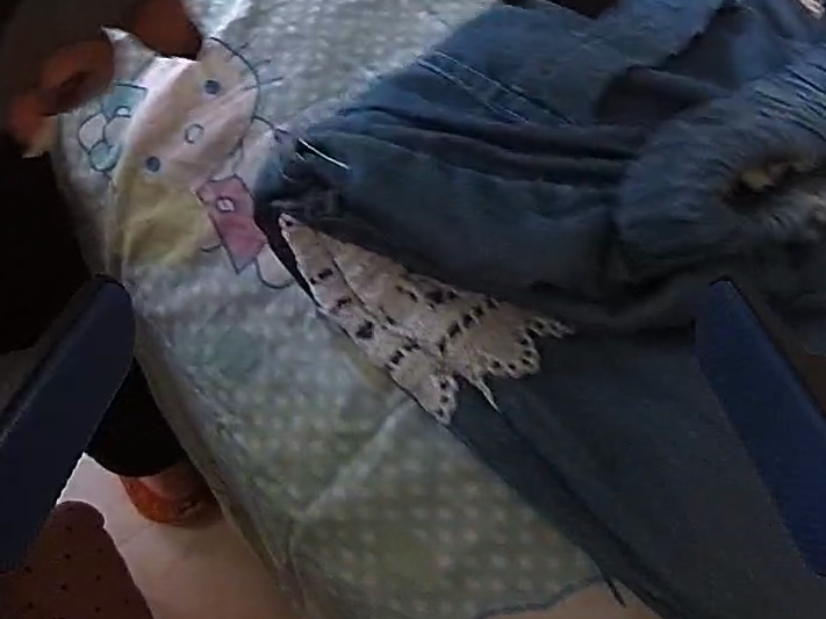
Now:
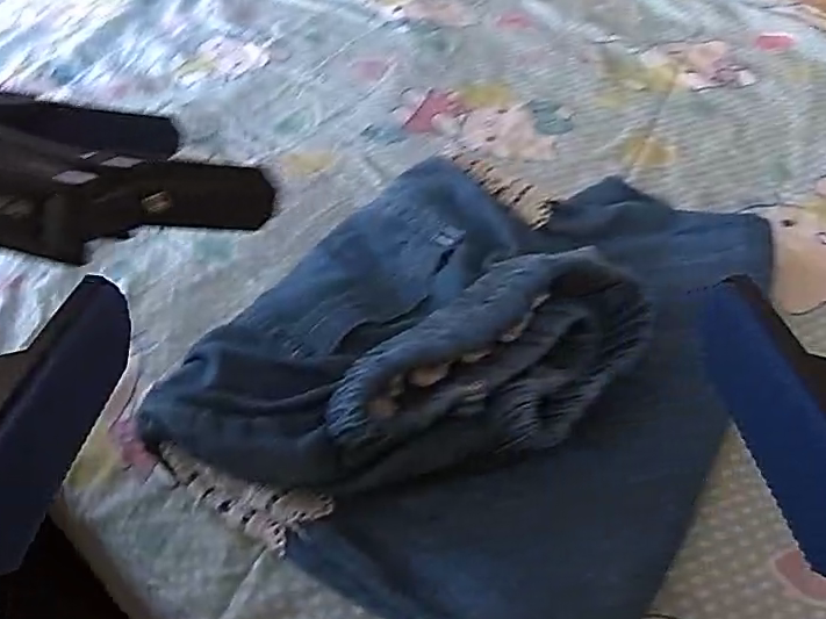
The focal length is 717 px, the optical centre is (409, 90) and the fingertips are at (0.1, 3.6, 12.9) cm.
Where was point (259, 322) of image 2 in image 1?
[461, 61]
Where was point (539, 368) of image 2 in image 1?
out of view
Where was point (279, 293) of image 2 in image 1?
[480, 30]
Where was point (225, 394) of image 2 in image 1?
[450, 135]
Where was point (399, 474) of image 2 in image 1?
[665, 315]
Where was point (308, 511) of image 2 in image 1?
[502, 361]
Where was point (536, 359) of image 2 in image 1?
out of view
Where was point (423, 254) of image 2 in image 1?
[697, 11]
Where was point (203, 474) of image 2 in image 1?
[344, 274]
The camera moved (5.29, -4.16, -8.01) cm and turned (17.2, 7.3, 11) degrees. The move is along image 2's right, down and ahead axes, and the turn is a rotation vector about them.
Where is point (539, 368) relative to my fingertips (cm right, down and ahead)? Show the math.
In image 1: out of view, so can't triangulate
Depth by eye ≈ 23.1 cm
Right of the camera ≈ 4.5 cm
Down from the camera ≈ 9.6 cm
Offset = (right, down, depth) - fingertips = (4.5, 9.6, 23.1) - (0.1, 3.6, 12.9) = (4.4, 6.0, 10.2) cm
Between the fingers? no
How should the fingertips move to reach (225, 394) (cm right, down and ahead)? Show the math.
In image 1: (450, 135)
Lens distortion: too large to triangulate
Depth by eye ≈ 23.4 cm
Right of the camera ≈ -6.6 cm
Down from the camera ≈ 10.9 cm
Offset = (right, down, depth) - fingertips = (-6.6, 10.9, 23.4) - (0.1, 3.6, 12.9) = (-6.7, 7.3, 10.5) cm
Between the fingers? no
